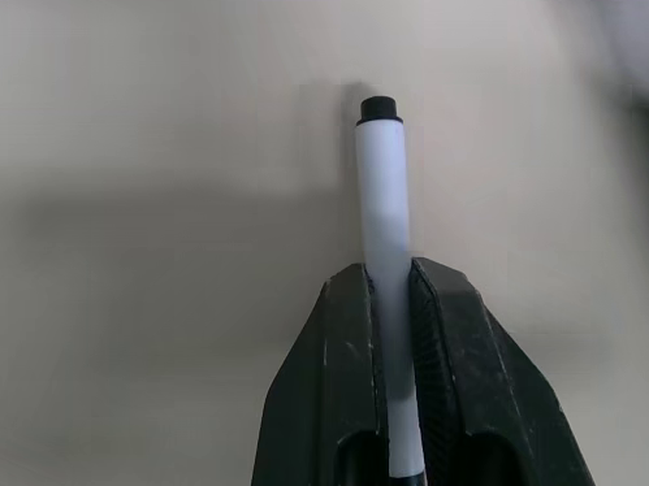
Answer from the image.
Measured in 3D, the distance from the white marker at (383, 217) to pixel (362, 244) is 0.9 cm.
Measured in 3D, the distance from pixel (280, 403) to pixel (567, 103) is 9.4 cm.
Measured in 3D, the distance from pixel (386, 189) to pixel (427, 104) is 2.6 cm.
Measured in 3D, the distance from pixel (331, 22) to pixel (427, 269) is 6.0 cm.
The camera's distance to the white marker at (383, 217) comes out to 9.5 cm.
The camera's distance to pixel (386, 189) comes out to 9.6 cm.
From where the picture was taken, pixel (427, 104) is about 10.9 cm away.
